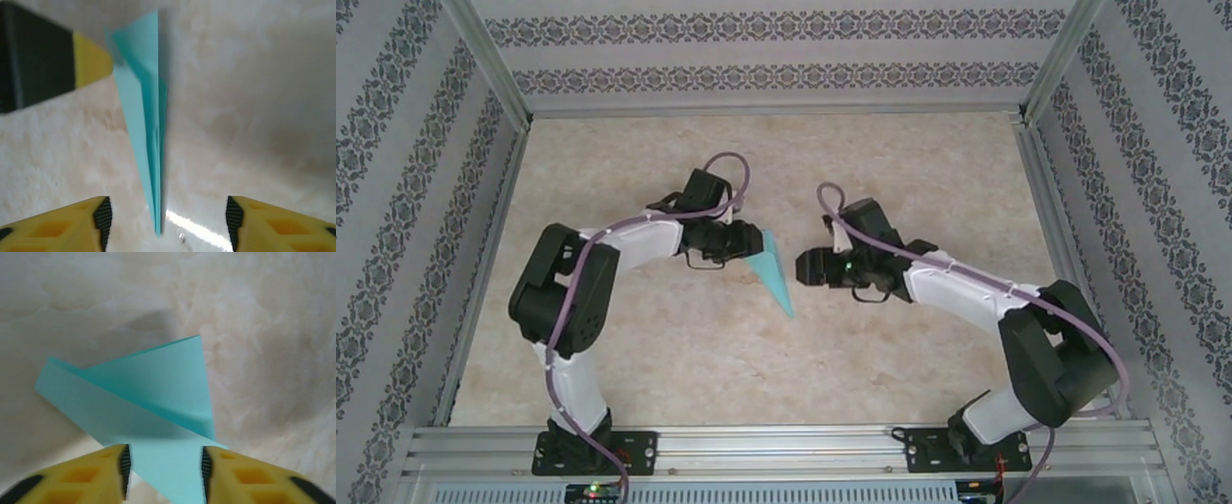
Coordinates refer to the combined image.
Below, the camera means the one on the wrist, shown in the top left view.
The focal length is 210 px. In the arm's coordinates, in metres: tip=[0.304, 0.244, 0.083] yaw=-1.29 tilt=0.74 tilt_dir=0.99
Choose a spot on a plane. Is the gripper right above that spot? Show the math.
Plane: pixel (144, 105)
Where the gripper would land: (219, 181)
Offset right in the picture ~ -0.066 m
Offset up in the picture ~ 0.065 m
Picture right, in the arm's axes = (cos(yaw), sin(yaw)) = (cos(-1.29), sin(-1.29)) = (0.277, -0.961)
Picture up, in the arm's axes = (-sin(yaw), cos(yaw)) = (0.961, 0.277)
Move = offset right * picture right + offset up * picture up = -0.066 * (0.277, -0.961) + 0.065 * (0.961, 0.277) = (0.044, 0.081) m
New position = tip + move = (0.304, 0.244) + (0.044, 0.081) = (0.348, 0.325) m
Distance to move = sqrt(0.044**2 + 0.081**2) = 0.092 m
Lined up (within 0.02 m)? 0.092 >= 0.02, so no
